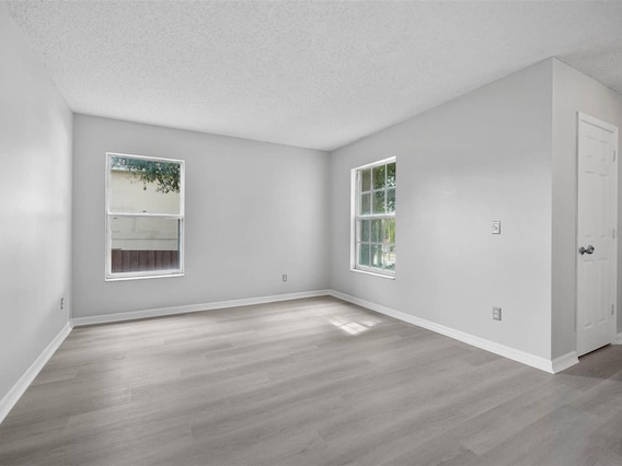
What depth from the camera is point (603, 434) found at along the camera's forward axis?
5.80ft

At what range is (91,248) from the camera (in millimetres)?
3556

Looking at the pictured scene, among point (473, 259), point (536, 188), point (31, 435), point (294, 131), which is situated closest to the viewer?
point (31, 435)

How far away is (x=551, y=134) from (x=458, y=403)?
225 centimetres

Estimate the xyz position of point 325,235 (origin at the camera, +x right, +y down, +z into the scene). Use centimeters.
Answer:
(26, 5, 541)

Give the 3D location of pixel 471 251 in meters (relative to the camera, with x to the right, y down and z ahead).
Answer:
(1.65, 0.19, 3.12)

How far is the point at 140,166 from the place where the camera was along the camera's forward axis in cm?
389

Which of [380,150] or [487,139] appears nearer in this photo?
[487,139]

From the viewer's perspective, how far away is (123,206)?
149 inches

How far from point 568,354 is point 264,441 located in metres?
2.71

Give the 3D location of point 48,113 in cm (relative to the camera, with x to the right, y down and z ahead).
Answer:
(-240, -110, 256)

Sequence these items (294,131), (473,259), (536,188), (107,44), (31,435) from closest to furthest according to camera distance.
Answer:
(31,435) < (107,44) < (536,188) < (473,259) < (294,131)

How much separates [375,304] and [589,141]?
2.92 m

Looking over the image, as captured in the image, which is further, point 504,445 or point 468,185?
point 468,185

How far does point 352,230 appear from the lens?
4.94 metres

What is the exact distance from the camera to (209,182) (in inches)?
169

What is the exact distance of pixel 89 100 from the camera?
3.10 m

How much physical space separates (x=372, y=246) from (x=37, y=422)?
4.04 m

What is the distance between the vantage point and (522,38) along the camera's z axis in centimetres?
228

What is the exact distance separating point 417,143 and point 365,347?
249 cm

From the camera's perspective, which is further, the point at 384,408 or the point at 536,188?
the point at 536,188

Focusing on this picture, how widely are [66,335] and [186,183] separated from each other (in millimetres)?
2297

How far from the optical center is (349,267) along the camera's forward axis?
4.92m
